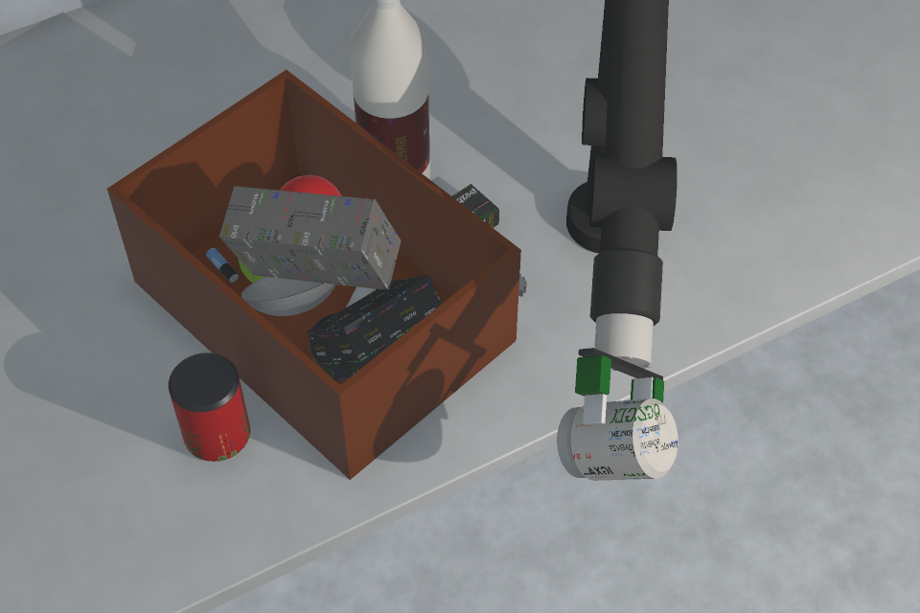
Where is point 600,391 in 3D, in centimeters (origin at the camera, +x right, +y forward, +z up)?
(13.2, 136.9, -8.0)

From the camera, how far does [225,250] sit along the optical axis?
176.2 cm

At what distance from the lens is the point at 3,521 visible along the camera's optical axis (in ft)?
5.086

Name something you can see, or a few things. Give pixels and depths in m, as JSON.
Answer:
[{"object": "box", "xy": [372, 325], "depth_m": 1.541}, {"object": "jar", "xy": [619, 442], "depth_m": 1.360}]

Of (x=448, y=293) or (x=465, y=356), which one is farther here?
(x=448, y=293)

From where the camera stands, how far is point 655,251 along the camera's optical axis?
4.732 feet

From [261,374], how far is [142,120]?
480 mm

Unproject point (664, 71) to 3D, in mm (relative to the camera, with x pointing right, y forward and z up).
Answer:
(204, 1451, 234)

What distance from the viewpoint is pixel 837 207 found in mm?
1806

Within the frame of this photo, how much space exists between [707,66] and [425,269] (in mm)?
513

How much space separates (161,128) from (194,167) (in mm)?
233

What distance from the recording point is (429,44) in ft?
6.480

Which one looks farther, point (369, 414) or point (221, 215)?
point (221, 215)

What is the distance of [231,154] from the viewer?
171.4cm

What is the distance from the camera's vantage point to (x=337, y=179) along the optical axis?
5.788 feet

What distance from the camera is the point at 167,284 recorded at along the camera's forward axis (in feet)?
5.409

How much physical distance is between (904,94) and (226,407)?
0.997 metres

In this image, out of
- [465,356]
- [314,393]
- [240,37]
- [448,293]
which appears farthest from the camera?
[240,37]
